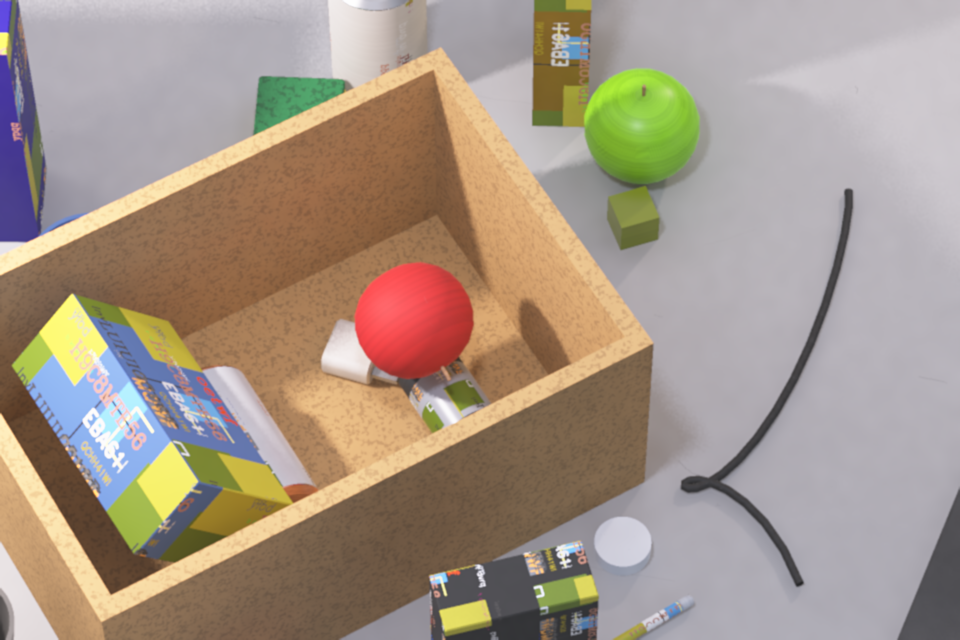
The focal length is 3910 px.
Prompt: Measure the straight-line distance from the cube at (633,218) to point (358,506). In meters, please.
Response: Just about 0.36 m.

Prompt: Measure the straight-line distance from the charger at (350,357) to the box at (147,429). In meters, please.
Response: Just about 0.23 m.

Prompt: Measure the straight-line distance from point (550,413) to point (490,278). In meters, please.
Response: Just about 0.23 m.

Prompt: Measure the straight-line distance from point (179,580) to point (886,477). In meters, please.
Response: Just about 0.50 m.

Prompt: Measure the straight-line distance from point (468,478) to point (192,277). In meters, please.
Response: Just about 0.26 m.

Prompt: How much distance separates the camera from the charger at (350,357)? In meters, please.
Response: Around 2.56 m.

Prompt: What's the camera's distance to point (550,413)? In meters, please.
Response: 2.39 m from the camera.

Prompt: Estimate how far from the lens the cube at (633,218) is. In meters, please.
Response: Somewhere near 2.62 m.

